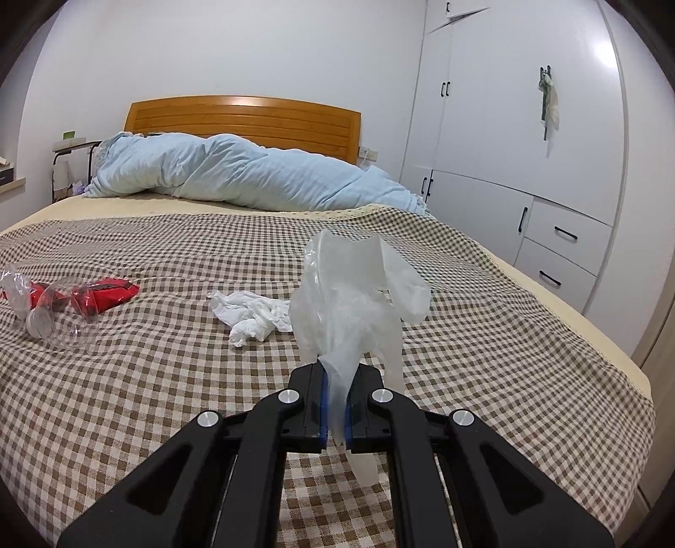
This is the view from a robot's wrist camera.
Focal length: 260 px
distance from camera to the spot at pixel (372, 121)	174.2 centimeters
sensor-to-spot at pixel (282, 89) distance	146.2 centimeters
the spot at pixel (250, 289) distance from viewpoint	29.4 centimeters
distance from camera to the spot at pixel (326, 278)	10.5 centimeters
